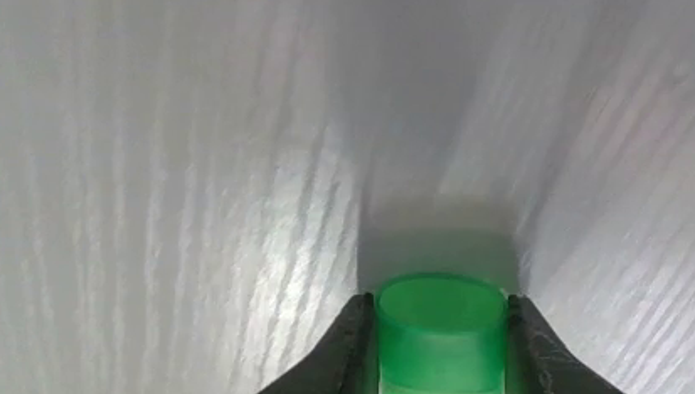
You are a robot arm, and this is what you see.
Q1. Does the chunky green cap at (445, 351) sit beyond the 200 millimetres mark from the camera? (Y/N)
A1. N

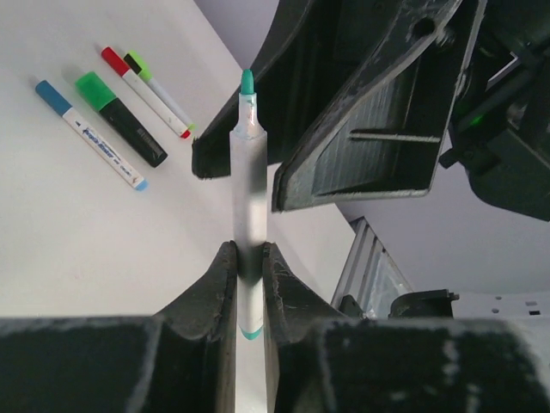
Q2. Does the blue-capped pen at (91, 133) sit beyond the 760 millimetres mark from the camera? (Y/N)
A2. N

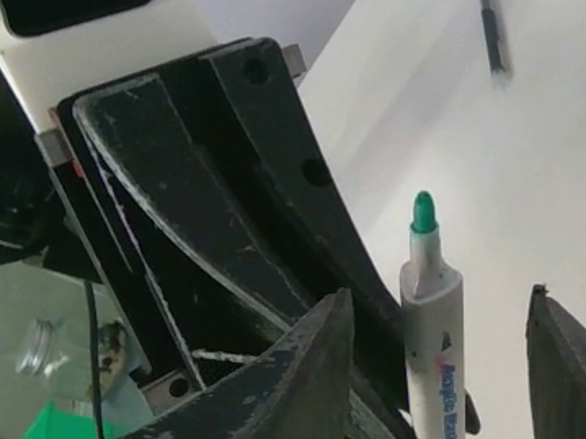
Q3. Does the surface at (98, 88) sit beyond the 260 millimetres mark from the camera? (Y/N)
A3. N

